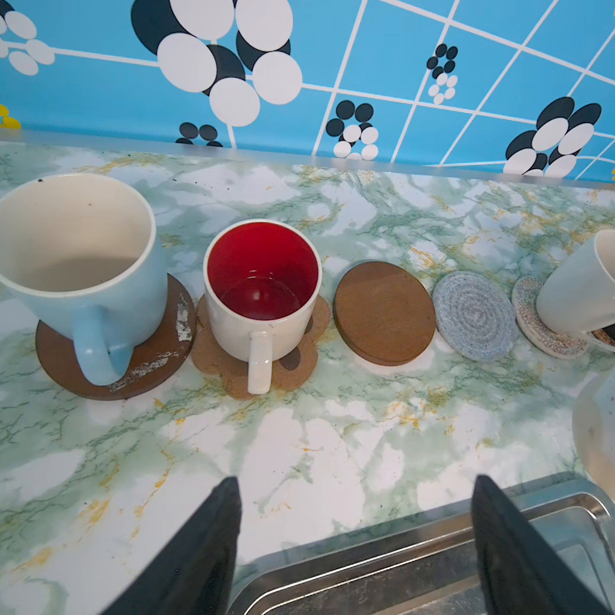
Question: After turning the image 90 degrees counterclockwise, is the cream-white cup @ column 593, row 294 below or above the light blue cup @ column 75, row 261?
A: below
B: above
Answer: B: above

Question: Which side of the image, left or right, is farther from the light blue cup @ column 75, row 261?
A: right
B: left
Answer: A: right

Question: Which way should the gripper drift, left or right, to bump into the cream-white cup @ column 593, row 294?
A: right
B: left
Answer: A: right

